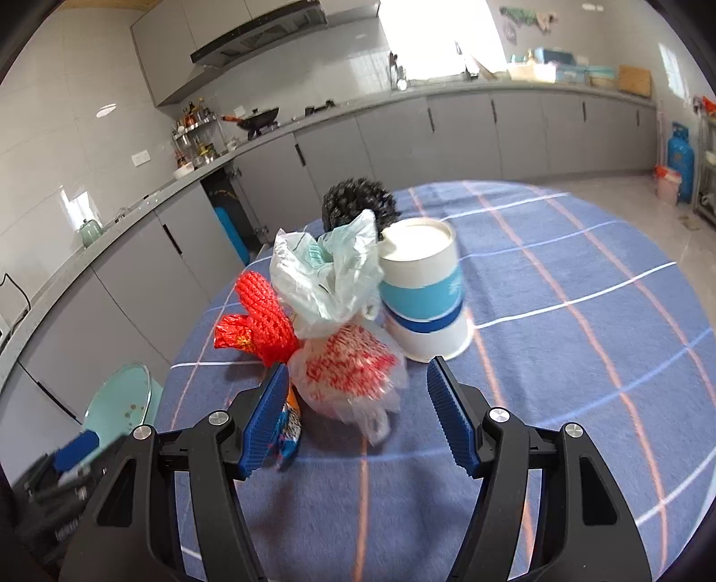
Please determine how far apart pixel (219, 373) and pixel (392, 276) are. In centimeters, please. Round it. 20
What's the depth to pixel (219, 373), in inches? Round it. 10
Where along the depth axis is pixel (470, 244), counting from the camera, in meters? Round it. 0.28
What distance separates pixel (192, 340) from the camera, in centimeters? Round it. 29
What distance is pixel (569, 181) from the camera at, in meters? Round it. 1.49
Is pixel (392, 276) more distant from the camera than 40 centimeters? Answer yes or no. No.
